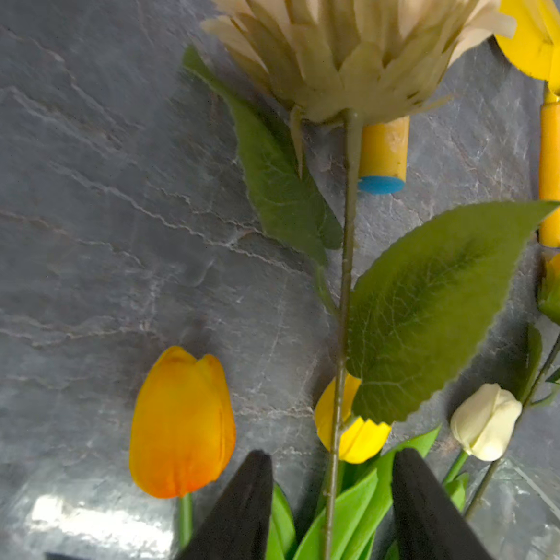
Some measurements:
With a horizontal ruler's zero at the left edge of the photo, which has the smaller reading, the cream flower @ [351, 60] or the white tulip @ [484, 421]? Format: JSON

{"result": "the cream flower"}

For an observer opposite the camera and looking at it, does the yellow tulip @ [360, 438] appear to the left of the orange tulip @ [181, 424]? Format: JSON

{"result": "yes"}

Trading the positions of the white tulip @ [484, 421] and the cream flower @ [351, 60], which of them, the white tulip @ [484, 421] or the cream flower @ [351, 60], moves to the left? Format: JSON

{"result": "the white tulip"}

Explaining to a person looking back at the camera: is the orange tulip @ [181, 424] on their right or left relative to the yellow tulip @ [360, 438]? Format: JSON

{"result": "right"}

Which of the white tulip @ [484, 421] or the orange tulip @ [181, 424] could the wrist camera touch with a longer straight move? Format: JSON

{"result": "the white tulip"}

